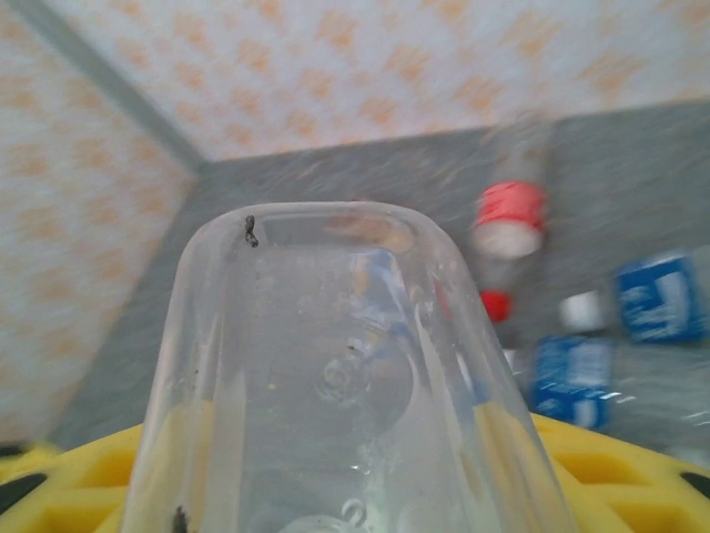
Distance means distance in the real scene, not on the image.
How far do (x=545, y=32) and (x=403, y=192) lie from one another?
23.0 centimetres

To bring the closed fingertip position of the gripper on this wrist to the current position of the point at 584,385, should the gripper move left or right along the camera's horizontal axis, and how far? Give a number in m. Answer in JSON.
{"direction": "right", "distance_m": 0.151}

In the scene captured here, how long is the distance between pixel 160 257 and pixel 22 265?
189 mm

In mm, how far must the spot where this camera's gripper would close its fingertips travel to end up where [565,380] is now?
253

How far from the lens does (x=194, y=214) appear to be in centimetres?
75.9

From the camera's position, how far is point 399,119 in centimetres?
61.2

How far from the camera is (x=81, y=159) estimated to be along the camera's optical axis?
69.7 cm

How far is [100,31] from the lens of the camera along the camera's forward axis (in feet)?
2.138

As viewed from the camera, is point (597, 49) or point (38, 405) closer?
point (597, 49)

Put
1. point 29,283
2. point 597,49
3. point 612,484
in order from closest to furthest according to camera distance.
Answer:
point 612,484 < point 597,49 < point 29,283

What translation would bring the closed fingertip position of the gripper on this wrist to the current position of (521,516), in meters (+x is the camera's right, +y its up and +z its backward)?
(0.022, 0.001, 0.035)

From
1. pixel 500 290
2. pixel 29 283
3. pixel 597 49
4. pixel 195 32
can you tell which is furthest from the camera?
pixel 29 283

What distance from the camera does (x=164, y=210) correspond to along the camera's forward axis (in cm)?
82.3

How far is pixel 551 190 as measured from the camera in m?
0.457

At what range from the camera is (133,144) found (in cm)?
76.8

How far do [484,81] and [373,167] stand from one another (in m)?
0.179

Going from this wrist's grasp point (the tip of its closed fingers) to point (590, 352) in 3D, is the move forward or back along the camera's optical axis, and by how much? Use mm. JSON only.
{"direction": "forward", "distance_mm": 207}

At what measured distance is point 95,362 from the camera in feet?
2.175

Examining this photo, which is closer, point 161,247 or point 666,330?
point 666,330

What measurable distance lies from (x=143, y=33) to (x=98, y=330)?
0.467m

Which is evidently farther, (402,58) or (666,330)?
(402,58)

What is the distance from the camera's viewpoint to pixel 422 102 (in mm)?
575

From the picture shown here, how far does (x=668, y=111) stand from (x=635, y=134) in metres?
0.040

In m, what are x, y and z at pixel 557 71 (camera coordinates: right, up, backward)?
(0.220, 0.212, -0.477)

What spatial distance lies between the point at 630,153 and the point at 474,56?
0.200m

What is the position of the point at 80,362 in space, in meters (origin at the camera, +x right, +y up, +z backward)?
(-0.443, -0.158, -0.682)

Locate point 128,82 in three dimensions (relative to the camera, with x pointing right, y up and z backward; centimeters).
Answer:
(-39.4, 30.6, -73.1)
